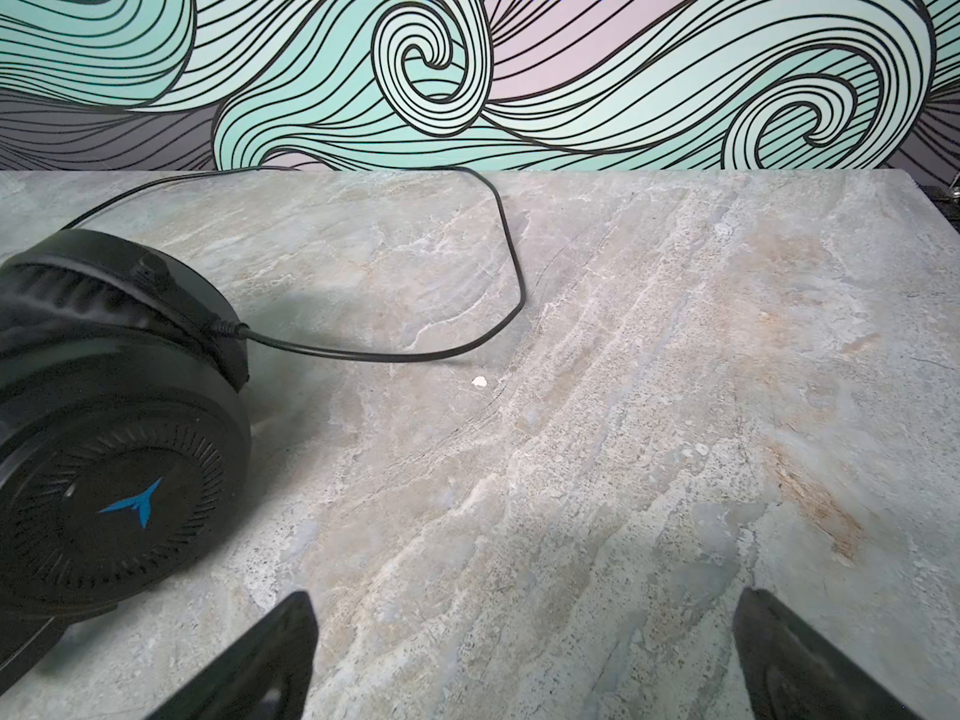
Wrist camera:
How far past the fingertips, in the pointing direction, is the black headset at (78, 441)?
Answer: 5.0 centimeters.
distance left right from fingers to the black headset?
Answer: Left by 14.0 centimeters.
